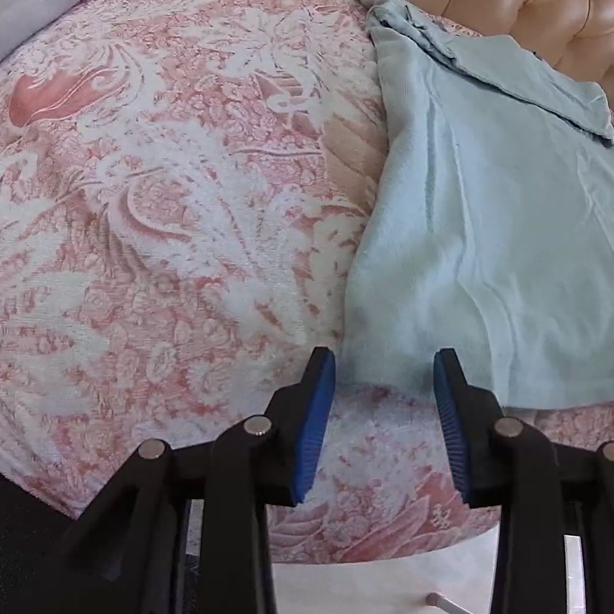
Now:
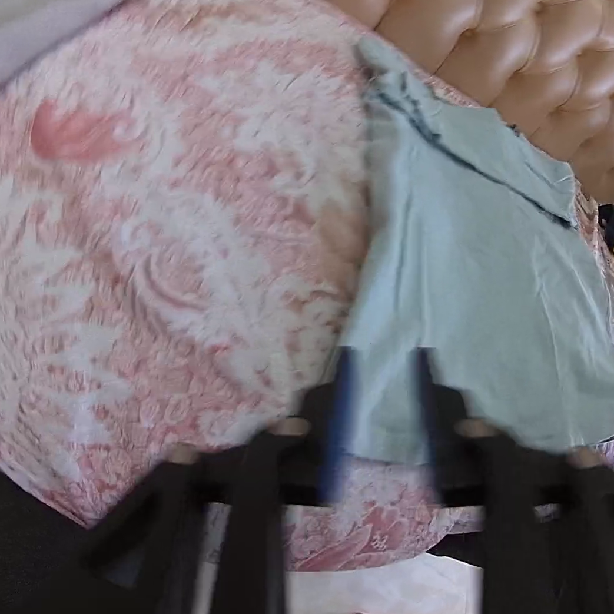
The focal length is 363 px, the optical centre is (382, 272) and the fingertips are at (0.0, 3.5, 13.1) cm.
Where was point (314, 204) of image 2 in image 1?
[317, 119]
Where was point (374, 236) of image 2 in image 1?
[392, 147]
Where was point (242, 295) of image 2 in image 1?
[235, 217]
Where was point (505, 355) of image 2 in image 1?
[565, 279]
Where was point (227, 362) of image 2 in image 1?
[219, 297]
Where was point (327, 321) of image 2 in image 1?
[346, 240]
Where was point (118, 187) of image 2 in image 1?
[95, 131]
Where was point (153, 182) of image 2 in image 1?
[132, 119]
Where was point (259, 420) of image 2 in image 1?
[265, 368]
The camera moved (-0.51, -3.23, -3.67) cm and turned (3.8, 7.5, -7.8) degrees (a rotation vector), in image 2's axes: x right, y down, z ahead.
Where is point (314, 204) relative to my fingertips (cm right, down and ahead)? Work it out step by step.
In image 1: (317, 119)
Lens distortion: too large to triangulate
Depth by eye ~ 21.3 cm
Right of the camera ~ -4.1 cm
Down from the camera ~ -4.1 cm
From the fingertips = (right, down, depth) - fingertips = (-4.1, -4.1, 21.3) - (0.0, 3.5, 13.1) = (-4.1, -7.6, 8.2) cm
If I closed now, would that point be between the fingertips? no
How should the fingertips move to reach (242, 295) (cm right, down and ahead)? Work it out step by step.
In image 1: (235, 217)
Lens distortion: small
Corrected for the turn = (235, 217) rotated by (-3.8, -7.5, 7.8) degrees = (186, 215)
Parallax in y = 215 - 295 = -80 px
Pixels from centre = 215 - 272 = -57 px
Depth = (focal length * move down - pixels from centre * move ahead) / parallax = (363 * (-3.23) - (-57) * (-3.67)) / (-80) = (-1172.49 - 209.19) / (-80) = -1381.68 / (-80) = 17.3 cm
Right of the camera ~ -7.0 cm
Down from the camera ~ 1.1 cm
From the fingertips = (right, down, depth) - fingertips = (-7.0, 1.1, 17.3) - (0.0, 3.5, 13.1) = (-7.0, -2.4, 4.2) cm
If I closed now, would that point be between the fingertips? no
